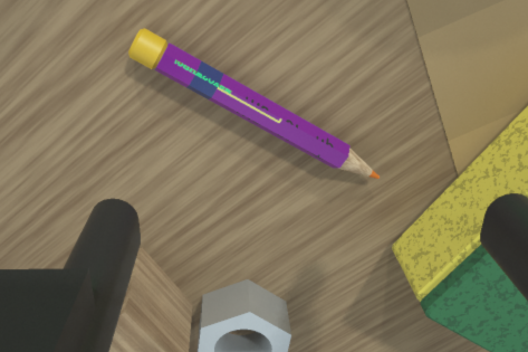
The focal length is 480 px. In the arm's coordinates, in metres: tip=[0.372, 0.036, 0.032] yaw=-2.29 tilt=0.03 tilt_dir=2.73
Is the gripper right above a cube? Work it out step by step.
Cube: at (149, 334)
Spot straight below the gripper: (283, 126)
Gap right in the picture: about -0.042 m
Gap up in the picture: about -0.060 m
Picture right, in the arm's axes = (cos(yaw), sin(yaw)) = (cos(-2.29), sin(-2.29)) = (-0.659, -0.752)
Picture up, in the arm's axes = (-sin(yaw), cos(yaw)) = (0.752, -0.659)
Move = gap right * picture right + gap up * picture up = -0.042 * (-0.659, -0.752) + (-0.060) * (0.752, -0.659) = (-0.017, 0.071) m
Goal = tip + move = (0.372, 0.036) + (-0.017, 0.071) = (0.355, 0.107) m
Distance to move = sqrt((-0.017)^2 + 0.071^2) = 0.073 m
Lined up (within 0.02 m)? 0.073 >= 0.02, so no
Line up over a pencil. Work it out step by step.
Pencil: at (245, 102)
Spot straight below the gripper: (283, 126)
Gap right in the picture: about -0.011 m
Gap up in the picture: about 0.008 m
Picture right, in the arm's axes = (cos(yaw), sin(yaw)) = (cos(-2.29), sin(-2.29)) = (-0.659, -0.752)
Picture up, in the arm's axes = (-sin(yaw), cos(yaw)) = (0.752, -0.659)
Move = gap right * picture right + gap up * picture up = -0.011 * (-0.659, -0.752) + 0.008 * (0.752, -0.659) = (0.013, 0.003) m
Goal = tip + move = (0.372, 0.036) + (0.013, 0.003) = (0.385, 0.039) m
Distance to move = sqrt(0.013^2 + 0.003^2) = 0.013 m
Lined up already (within 0.02 m)? 0.013 < 0.02, so yes
